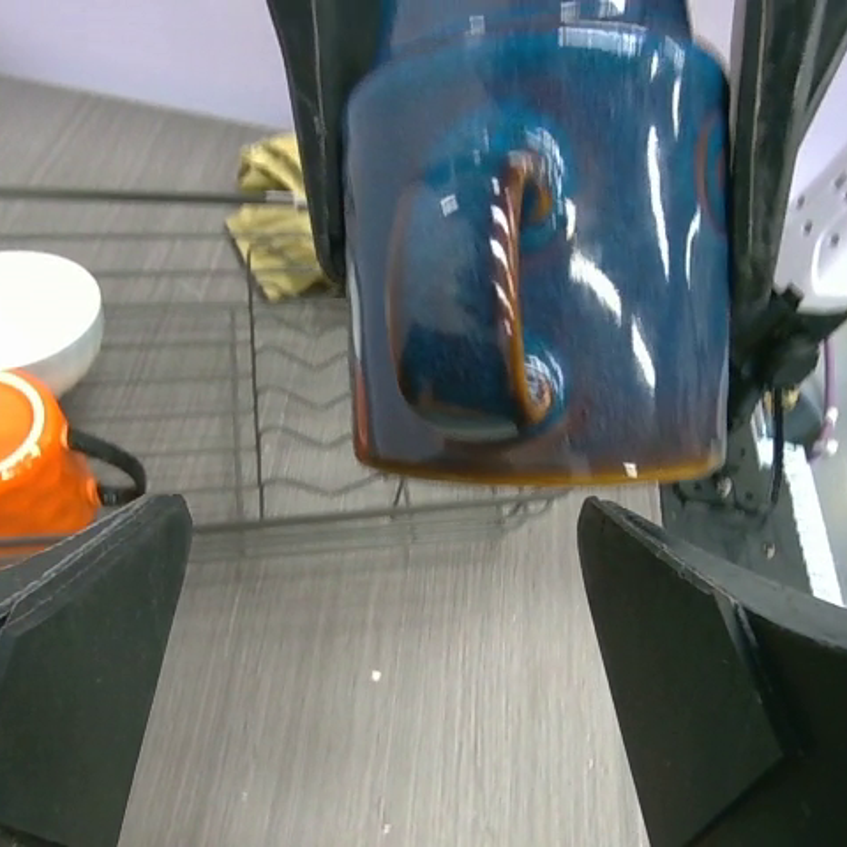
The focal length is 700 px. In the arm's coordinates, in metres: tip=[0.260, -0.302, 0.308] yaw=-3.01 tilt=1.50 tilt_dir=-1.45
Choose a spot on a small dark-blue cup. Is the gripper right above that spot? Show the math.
Small dark-blue cup: at (539, 247)
Spot straight below the gripper: (383, 512)
Gap right in the picture ≈ 0.014 m
Gap up in the picture ≈ -0.001 m
Picture right, in the arm's axes = (cos(yaw), sin(yaw)) = (cos(-3.01), sin(-3.01)) = (-0.991, -0.131)
Picture up, in the arm's axes = (-sin(yaw), cos(yaw)) = (0.131, -0.991)
Move = gap right × picture right + gap up × picture up = 0.014 × (-0.991, -0.131) + (-0.001) × (0.131, -0.991) = (-0.014, -0.001) m
New position = tip + move = (0.260, -0.302) + (-0.014, -0.001) = (0.246, -0.303) m
Length of the move = √((-0.014)² + (-0.001)²) = 0.014 m
Lined up (within 0.02 m)? 0.014 < 0.02, so yes
